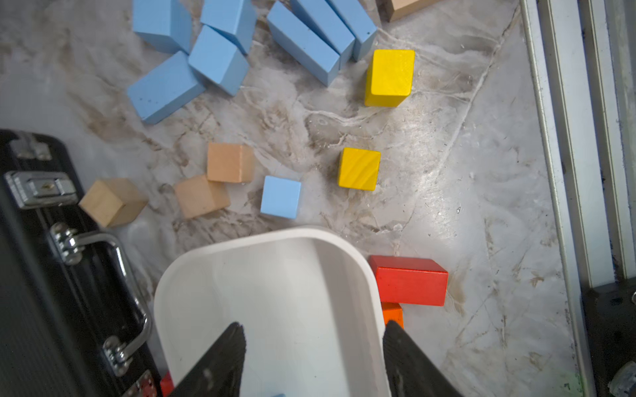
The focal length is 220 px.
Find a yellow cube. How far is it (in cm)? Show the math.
Position in the image: (389, 73)
Endpoints: (367, 76), (412, 79)
Apparent span = √((412 − 367)² + (79 − 76)²) = 45 px
Actual span ≈ 3.4 cm
Depth = focal length × actual span ÷ apparent span = 220 × 3.4 ÷ 45 = 16.6 cm
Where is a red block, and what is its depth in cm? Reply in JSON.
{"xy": [411, 280], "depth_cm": 18.7}
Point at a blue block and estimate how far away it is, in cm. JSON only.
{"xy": [171, 86], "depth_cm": 19.5}
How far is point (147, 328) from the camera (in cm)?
22.4
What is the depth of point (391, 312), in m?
0.205
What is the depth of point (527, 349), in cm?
22.0
